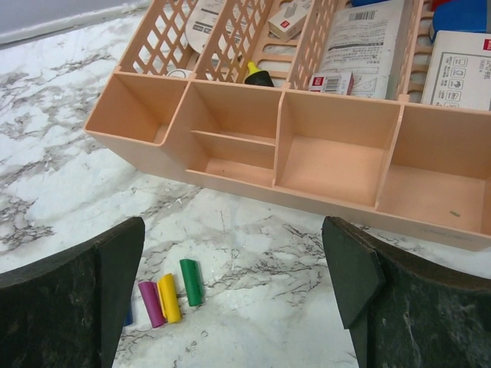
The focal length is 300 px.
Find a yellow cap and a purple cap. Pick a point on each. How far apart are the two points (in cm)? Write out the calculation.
Yellow cap: pixel (167, 295), depth ≈ 26.6 cm
Purple cap: pixel (147, 287), depth ≈ 27.4 cm
Difference in the image plane ≈ 2.1 cm
Depth difference = 27.4 − 26.6 = 0.8 cm
Total distance = √(difference in the image plane² + depth difference²) = √(2.1² + 0.8²) = 2.2 cm
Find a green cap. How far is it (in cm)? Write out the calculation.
Location: (189, 268)
Edge pixels: (187, 259), (197, 304)
Apparent size = √((197 − 187)² + (304 − 259)²) = 46 px
True size ≈ 3.9 cm
Distance = focal length × true size / apparent size = 300 × 3.9 / 46 = 25.4 cm
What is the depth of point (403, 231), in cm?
23.9
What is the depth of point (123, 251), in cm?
12.2
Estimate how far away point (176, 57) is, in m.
0.358
